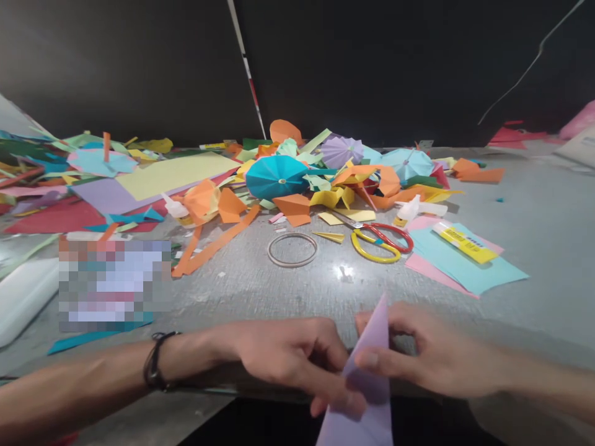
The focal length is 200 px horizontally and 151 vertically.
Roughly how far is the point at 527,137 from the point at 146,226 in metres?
1.363

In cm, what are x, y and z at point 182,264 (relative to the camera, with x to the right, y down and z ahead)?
(-18.7, 9.0, 35.0)

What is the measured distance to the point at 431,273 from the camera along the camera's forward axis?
11.68 inches

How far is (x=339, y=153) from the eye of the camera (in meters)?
0.491

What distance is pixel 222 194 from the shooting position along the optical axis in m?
0.394

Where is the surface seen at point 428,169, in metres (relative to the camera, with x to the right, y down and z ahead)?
(0.330, -0.182, 0.477)

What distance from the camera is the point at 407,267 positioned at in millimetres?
309

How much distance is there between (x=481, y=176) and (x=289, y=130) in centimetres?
58.9

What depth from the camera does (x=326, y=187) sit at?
0.427m

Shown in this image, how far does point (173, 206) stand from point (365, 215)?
0.362 m

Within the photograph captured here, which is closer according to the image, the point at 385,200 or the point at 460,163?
the point at 385,200

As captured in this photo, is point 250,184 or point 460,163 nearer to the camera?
point 250,184

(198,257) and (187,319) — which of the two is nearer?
(187,319)

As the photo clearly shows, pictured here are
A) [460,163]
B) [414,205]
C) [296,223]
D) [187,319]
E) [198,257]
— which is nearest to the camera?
[187,319]

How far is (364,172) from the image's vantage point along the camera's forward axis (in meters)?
0.368

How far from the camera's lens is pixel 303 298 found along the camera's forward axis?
28.4cm

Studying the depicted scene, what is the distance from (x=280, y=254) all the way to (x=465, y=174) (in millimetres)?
564

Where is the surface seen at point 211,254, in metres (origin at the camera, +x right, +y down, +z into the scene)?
(-0.147, 0.073, 0.362)

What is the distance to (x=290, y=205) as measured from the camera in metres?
0.414

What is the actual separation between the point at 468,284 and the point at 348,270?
17.5 centimetres

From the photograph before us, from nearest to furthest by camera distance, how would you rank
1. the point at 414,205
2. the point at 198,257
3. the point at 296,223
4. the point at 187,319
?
the point at 187,319 → the point at 414,205 → the point at 198,257 → the point at 296,223

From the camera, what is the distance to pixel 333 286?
11.60 inches

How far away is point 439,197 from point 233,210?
0.459 metres
